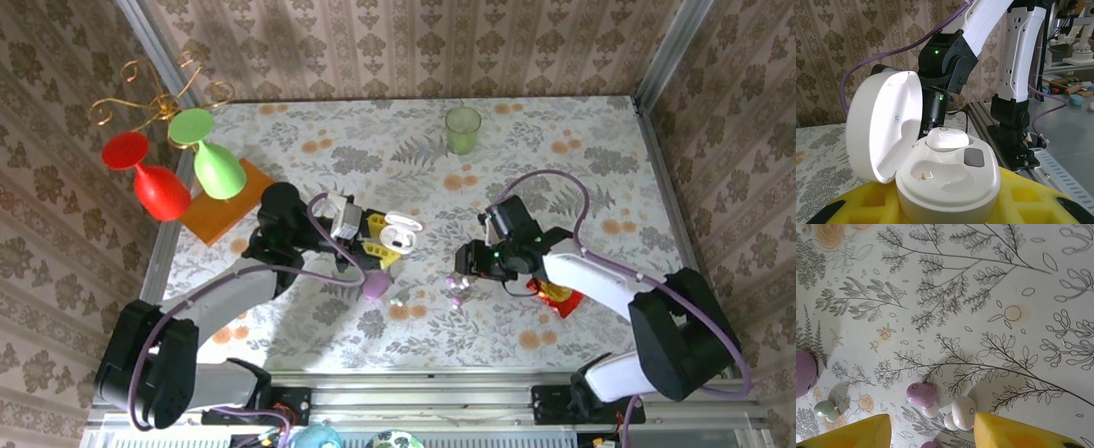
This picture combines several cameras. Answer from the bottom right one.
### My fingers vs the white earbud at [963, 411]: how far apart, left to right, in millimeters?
Right by 20 millimeters

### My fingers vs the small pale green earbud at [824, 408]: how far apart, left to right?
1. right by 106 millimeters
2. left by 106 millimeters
2.

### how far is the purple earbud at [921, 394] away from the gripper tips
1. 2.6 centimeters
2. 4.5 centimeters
2.

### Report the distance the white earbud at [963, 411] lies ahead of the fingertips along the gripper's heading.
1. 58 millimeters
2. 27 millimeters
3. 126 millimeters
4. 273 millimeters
2.

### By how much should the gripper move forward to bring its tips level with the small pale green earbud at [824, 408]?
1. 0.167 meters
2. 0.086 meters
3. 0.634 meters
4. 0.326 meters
2.

